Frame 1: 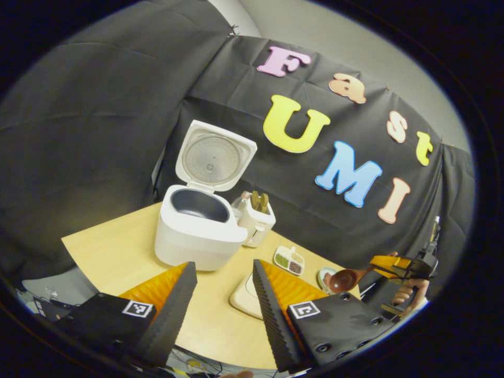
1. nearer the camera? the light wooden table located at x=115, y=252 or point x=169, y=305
point x=169, y=305
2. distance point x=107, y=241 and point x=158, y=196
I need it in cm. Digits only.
78.5
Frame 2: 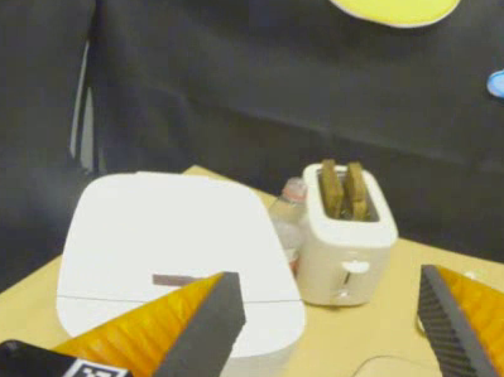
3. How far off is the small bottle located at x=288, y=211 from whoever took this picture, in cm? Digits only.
62.4
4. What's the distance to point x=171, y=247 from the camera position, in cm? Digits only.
50.5
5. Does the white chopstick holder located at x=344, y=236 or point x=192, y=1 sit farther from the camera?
point x=192, y=1
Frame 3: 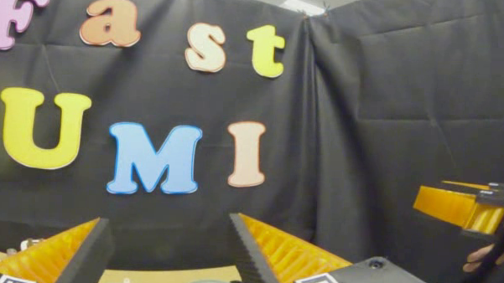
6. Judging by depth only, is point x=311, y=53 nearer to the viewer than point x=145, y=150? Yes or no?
no
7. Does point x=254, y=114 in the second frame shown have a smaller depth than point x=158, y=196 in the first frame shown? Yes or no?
yes
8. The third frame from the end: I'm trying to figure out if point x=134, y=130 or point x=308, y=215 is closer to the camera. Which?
point x=134, y=130
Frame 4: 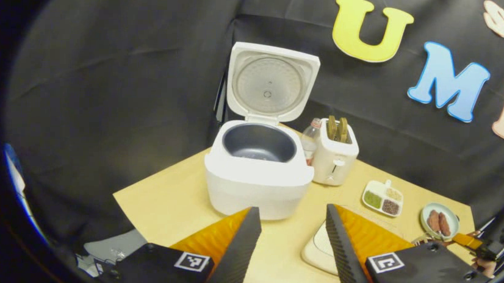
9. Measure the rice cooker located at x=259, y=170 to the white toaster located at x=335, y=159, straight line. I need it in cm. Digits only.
30.1
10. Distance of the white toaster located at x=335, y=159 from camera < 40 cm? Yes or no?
no
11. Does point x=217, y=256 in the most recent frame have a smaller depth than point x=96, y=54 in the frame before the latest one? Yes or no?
yes
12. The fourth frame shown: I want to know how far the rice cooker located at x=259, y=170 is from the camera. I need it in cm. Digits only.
40.6
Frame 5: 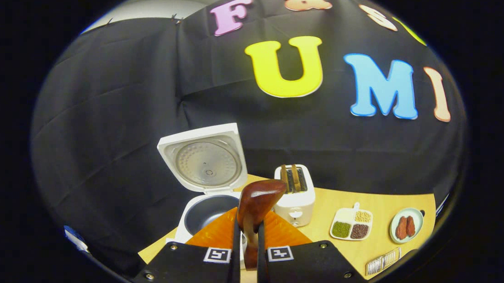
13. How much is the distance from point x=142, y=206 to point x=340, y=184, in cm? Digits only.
131.1
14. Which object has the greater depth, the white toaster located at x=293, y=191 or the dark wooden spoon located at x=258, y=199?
white toaster
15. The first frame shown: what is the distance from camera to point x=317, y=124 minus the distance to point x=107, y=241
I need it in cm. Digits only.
47.4
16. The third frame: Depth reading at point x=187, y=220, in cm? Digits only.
105.7
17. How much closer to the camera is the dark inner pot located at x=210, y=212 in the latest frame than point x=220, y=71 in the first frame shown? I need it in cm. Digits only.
40.5
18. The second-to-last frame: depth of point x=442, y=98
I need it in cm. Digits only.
49.8
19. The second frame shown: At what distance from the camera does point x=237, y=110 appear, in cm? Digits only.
88.8
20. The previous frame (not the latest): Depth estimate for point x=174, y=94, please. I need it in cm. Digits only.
87.8
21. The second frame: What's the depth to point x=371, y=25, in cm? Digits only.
69.4
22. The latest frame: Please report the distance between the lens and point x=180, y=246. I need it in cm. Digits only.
5.6
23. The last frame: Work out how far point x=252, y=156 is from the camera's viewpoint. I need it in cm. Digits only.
76.6
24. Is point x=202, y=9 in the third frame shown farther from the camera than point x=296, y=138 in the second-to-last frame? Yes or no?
yes
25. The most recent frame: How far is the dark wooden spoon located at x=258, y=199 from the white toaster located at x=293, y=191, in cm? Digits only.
36.5
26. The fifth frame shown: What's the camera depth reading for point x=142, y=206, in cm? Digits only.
77.1
